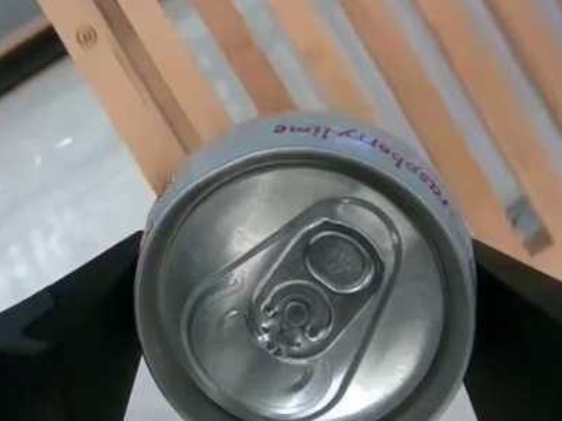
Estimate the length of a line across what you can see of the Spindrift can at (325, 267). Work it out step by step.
Actual size ≈ 5.8 cm
Endpoints: (138, 267), (473, 267)
Size in the image = 473 - 138 = 335 px
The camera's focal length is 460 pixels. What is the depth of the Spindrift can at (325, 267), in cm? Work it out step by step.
Depth = focal length × actual size / size in the image = 460 × 5.8 / 335 = 8.0 cm
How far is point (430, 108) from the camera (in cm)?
19.6
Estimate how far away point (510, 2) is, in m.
0.193
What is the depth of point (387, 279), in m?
0.081
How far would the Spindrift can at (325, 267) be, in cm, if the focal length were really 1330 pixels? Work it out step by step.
Depth = focal length × actual size / size in the image = 1330 × 5.8 / 335 = 23.0 cm
